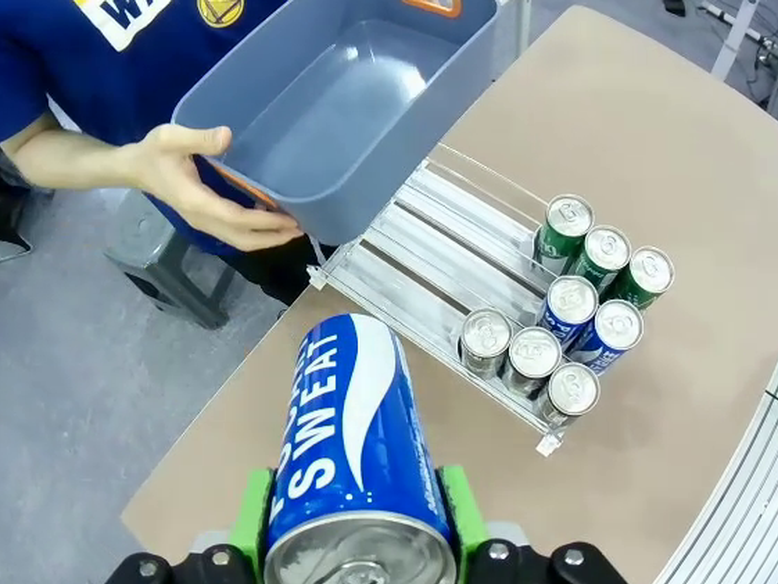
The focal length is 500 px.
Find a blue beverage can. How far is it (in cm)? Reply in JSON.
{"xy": [359, 558], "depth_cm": 11.2}
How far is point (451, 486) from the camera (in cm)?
13.3
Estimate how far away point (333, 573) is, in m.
0.113
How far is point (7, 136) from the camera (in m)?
0.413
